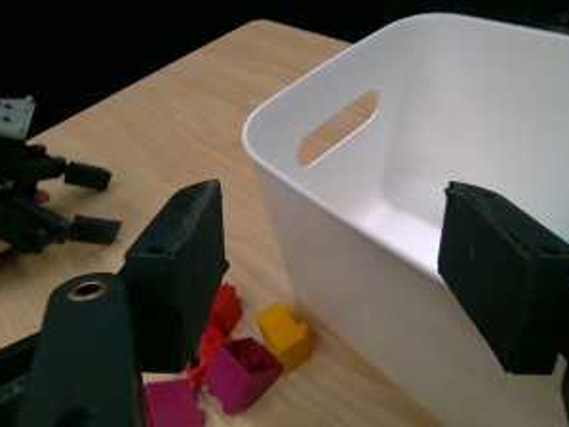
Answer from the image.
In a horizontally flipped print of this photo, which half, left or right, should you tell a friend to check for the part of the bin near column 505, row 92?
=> left
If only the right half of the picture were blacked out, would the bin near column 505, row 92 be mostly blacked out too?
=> yes
